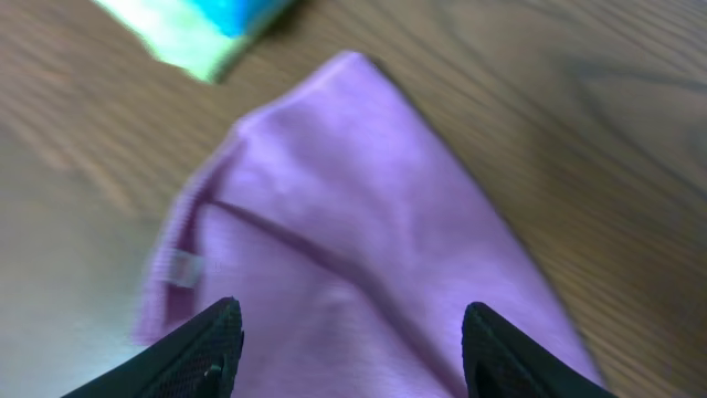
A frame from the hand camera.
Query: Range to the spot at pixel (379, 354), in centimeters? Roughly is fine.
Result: 22 cm
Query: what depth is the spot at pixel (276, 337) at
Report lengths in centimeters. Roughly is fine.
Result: 22 cm
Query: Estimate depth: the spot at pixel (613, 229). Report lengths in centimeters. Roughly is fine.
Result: 23 cm
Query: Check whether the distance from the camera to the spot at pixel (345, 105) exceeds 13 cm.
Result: yes
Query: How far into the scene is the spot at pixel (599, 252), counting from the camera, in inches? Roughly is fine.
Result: 9 in
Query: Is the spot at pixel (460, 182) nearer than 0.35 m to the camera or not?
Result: yes
